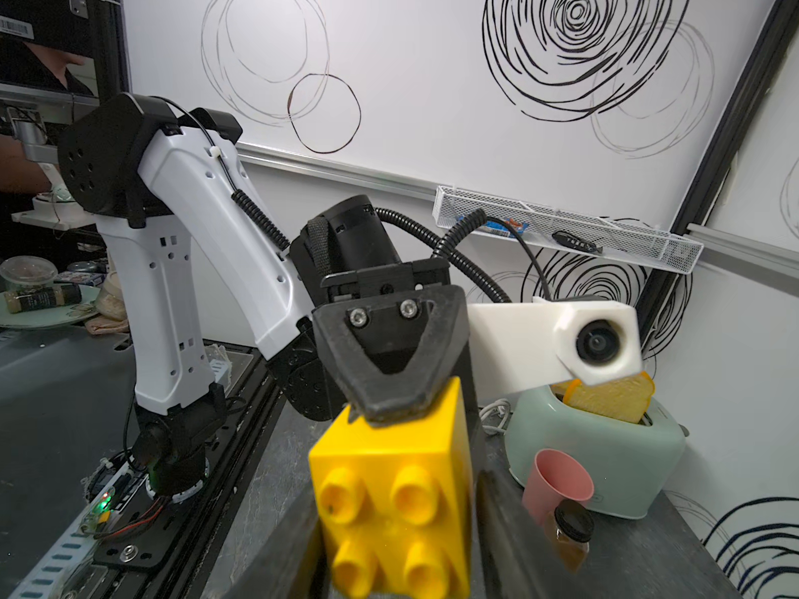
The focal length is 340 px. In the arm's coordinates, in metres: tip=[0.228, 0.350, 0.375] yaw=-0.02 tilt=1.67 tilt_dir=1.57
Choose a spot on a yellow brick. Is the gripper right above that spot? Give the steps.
Yellow brick: at (398, 496)
Going straight down, the gripper lands at: (407, 488)
Error right in the picture: about -0.007 m
Error up in the picture: about -0.022 m
Picture right, in the arm's axes = (cos(yaw), sin(yaw)) = (cos(-0.02), sin(-0.02)) = (1.000, -0.020)
Picture up, in the arm's axes = (-sin(yaw), cos(yaw)) = (0.020, 1.000)
Move = error right * picture right + error up * picture up = -0.007 * (1.000, -0.020) + (-0.022) * (0.020, 1.000) = (-0.007, -0.022) m
Goal = tip + move = (0.228, 0.350) + (-0.007, -0.022) = (0.221, 0.328) m
Distance to move = sqrt((-0.007)^2 + (-0.022)^2) = 0.023 m
Lined up (within 0.02 m)? 0.023 >= 0.02, so no
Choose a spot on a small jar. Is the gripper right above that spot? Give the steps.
Small jar: at (572, 529)
Going straight down, the gripper lands at: (407, 488)
Error right in the picture: about 0.254 m
Error up in the picture: about 0.210 m, after correcting for the viewing angle (in raw pixels, the point is below the landing spot)
Picture right, in the arm's axes = (cos(yaw), sin(yaw)) = (cos(-0.02), sin(-0.02)) = (1.000, -0.020)
Picture up, in the arm's axes = (-sin(yaw), cos(yaw)) = (0.020, 1.000)
Move = error right * picture right + error up * picture up = 0.254 * (1.000, -0.020) + 0.210 * (0.020, 1.000) = (0.258, 0.205) m
Goal = tip + move = (0.228, 0.350) + (0.258, 0.205) = (0.486, 0.555) m
Distance to move = sqrt(0.258^2 + 0.205^2) = 0.330 m
Lined up (within 0.02 m)? 0.330 >= 0.02, so no
